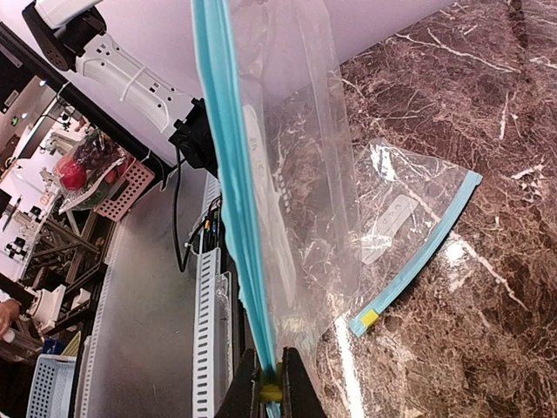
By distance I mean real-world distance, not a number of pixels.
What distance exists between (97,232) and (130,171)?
3.275 m

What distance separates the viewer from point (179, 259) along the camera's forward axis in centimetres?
45.6

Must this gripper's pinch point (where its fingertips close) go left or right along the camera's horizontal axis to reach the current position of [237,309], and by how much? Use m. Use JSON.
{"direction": "left", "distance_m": 0.042}

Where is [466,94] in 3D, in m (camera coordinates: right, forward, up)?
(0.258, 0.315, 0.152)

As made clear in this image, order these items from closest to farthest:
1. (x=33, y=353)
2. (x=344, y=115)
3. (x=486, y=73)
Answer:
(x=486, y=73) < (x=344, y=115) < (x=33, y=353)

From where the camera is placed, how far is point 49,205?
9.553ft

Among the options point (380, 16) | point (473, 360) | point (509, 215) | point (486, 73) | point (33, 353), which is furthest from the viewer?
point (33, 353)

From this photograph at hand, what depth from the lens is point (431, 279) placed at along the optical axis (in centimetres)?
23.7

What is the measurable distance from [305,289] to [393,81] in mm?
346

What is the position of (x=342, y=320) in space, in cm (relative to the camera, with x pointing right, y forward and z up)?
(6.9, 26.8, -10.7)

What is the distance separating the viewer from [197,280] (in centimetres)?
43.5

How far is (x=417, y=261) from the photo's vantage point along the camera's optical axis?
9.74 inches

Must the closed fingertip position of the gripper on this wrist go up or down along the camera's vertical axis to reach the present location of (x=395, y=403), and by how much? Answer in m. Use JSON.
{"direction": "down", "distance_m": 0.107}

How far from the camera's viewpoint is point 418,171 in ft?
1.002

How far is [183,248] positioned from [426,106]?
1.473 feet

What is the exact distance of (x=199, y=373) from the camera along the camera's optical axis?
0.331m

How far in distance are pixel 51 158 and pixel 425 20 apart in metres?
3.950

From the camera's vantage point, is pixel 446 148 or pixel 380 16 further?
pixel 380 16

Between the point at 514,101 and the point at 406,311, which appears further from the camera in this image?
the point at 514,101

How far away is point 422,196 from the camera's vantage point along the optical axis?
28.7 cm

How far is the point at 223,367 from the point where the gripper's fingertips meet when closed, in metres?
0.267

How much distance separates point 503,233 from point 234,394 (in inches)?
10.38

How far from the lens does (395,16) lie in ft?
1.575

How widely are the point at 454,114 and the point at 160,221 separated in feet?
1.931

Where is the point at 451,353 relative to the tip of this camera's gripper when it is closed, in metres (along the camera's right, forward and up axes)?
(0.145, 0.097, -0.064)

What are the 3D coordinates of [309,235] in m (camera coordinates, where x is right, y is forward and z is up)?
(0.046, 0.345, -0.030)

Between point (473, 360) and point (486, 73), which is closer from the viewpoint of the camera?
point (473, 360)
